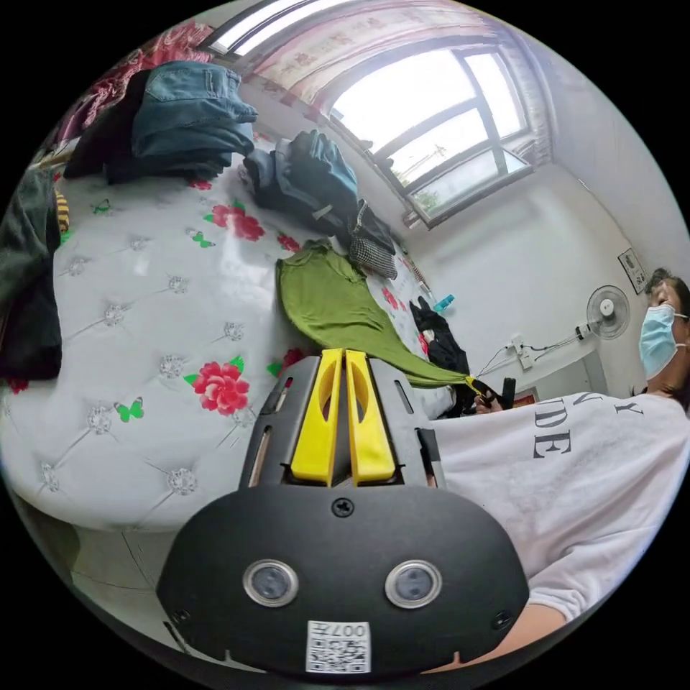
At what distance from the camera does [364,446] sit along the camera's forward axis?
0.070 m

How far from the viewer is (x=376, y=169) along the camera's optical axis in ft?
4.437

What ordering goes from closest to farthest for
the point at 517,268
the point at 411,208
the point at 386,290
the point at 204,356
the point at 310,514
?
1. the point at 310,514
2. the point at 204,356
3. the point at 386,290
4. the point at 517,268
5. the point at 411,208

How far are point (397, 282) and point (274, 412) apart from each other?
1.303m

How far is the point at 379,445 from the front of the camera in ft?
0.231

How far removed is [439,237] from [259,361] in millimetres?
2359

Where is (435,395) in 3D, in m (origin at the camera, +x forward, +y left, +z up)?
(0.892, -0.416, -0.205)

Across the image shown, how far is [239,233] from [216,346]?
1.004ft

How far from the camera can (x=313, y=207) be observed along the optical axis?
1.865 feet

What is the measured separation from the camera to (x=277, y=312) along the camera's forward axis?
0.401 meters

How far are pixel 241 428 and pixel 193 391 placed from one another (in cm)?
8.4

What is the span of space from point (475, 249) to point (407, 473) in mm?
2338

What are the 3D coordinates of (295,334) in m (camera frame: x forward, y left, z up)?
(0.411, 0.107, 0.036)

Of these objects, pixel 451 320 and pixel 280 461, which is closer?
pixel 280 461

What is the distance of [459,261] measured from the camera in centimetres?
180.2

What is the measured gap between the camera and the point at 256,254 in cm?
42.0

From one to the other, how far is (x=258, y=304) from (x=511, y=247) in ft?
7.433

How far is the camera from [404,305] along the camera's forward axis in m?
1.116

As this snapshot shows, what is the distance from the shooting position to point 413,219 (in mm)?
1809

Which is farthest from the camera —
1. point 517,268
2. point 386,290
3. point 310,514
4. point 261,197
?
point 517,268

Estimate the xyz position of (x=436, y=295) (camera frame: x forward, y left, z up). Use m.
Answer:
(1.986, -0.951, 0.597)

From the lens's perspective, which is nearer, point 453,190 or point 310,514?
point 310,514

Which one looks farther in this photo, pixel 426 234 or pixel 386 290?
pixel 426 234
